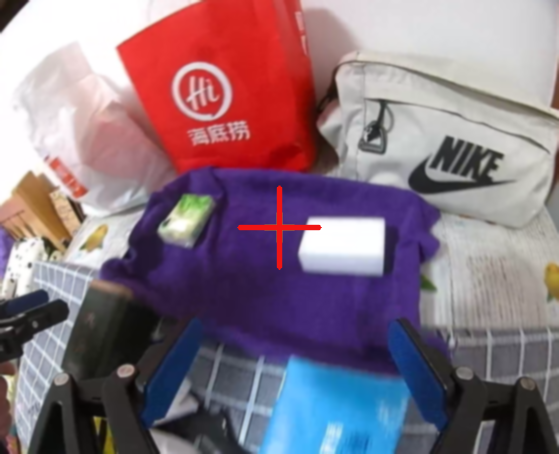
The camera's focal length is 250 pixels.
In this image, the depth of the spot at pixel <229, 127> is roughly thirty-one centimetres.
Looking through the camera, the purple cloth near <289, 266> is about twenty-six centimetres away.
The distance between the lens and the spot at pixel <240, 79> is twenty-five centimetres.
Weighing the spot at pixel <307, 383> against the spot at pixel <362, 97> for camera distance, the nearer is the spot at pixel <307, 383>.
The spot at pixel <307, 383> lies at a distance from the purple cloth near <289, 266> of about fourteen centimetres.
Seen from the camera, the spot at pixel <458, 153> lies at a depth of twenty-two centimetres.
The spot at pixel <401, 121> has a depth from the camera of twenty-four centimetres.
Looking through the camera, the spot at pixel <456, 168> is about twenty-two centimetres away.
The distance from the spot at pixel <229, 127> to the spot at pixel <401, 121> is twenty-one centimetres.
